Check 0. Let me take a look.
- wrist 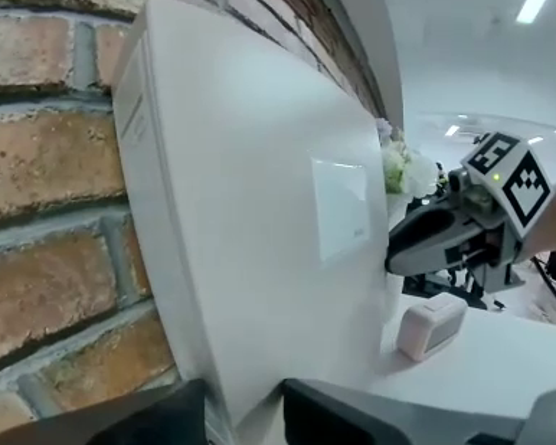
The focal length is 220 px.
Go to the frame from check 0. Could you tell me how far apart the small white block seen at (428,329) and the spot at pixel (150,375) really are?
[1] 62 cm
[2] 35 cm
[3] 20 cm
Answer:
2
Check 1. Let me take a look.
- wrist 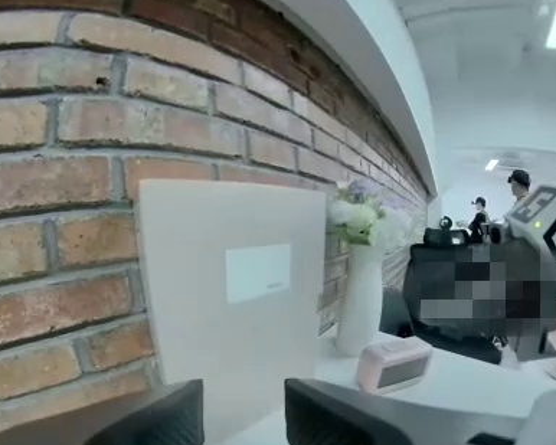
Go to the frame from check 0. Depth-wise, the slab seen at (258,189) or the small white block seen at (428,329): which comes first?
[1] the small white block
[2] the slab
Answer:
2
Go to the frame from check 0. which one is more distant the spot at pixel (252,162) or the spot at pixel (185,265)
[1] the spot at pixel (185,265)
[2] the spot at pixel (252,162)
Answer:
2
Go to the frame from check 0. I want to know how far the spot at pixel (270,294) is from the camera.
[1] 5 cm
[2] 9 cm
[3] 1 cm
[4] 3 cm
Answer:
2
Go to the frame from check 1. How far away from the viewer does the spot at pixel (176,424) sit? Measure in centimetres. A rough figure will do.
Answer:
5 cm.
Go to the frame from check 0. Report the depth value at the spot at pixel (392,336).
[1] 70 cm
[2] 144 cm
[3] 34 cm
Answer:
3
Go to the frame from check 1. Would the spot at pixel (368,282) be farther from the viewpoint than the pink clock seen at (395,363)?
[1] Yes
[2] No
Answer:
1
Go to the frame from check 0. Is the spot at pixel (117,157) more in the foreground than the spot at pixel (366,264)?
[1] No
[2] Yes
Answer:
2
